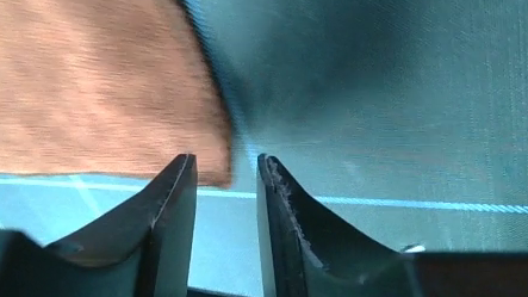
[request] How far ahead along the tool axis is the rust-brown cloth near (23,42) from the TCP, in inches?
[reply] 1.9 inches
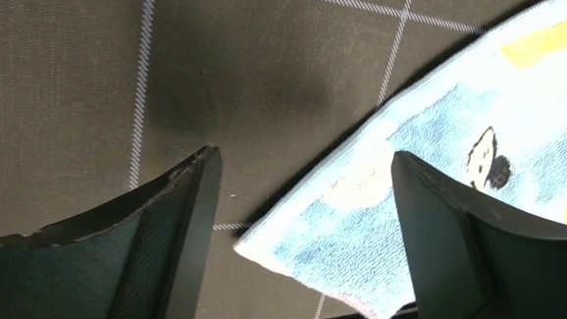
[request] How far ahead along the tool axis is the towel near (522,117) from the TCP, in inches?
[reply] 2.2 inches
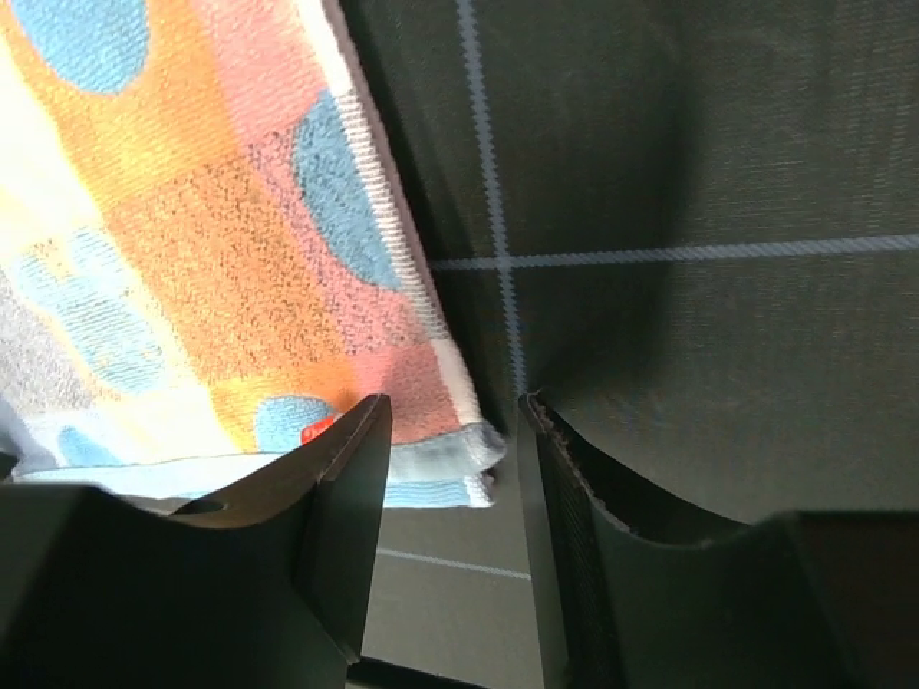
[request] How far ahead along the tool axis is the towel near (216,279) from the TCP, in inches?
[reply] 1.3 inches
